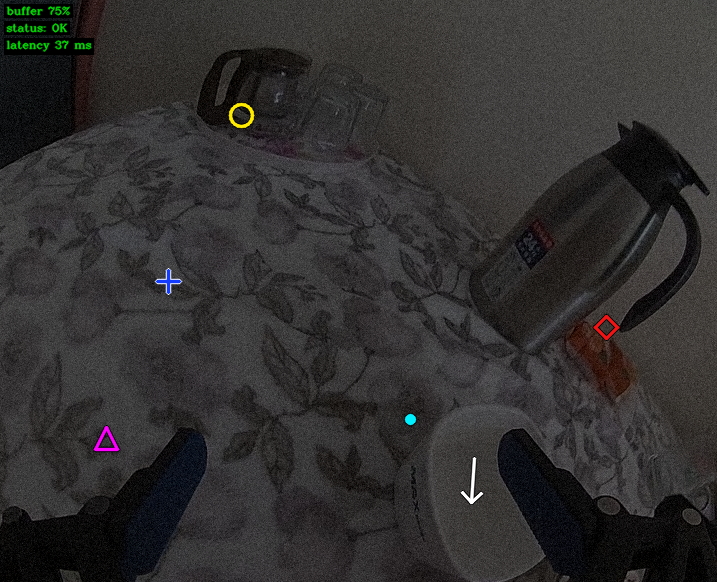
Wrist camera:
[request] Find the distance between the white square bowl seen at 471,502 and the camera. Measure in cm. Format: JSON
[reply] {"result_cm": 21.5}
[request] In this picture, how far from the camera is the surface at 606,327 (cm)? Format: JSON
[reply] {"result_cm": 49.7}
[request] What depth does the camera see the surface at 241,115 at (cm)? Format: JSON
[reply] {"result_cm": 39.6}
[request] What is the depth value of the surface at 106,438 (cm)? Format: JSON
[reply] {"result_cm": 15.0}
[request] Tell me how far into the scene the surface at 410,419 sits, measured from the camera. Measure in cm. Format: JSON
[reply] {"result_cm": 24.3}
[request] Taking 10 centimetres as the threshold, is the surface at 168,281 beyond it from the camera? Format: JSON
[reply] {"result": true}
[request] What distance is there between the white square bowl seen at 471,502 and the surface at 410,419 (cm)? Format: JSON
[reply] {"result_cm": 8.2}
